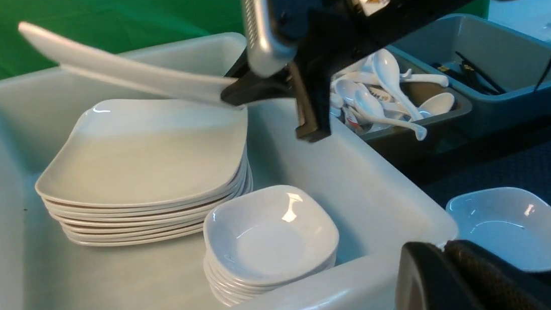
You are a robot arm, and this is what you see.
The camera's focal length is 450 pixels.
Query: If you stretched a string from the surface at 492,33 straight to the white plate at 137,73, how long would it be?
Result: approx. 28.4 inches
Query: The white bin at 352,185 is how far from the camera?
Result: approx. 18.5 inches
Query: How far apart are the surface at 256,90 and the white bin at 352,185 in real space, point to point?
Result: approx. 6.2 inches
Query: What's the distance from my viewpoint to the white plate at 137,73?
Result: approx. 15.0 inches
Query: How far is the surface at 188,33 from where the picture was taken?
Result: approx. 29.2 inches
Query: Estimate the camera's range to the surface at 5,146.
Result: approx. 25.4 inches
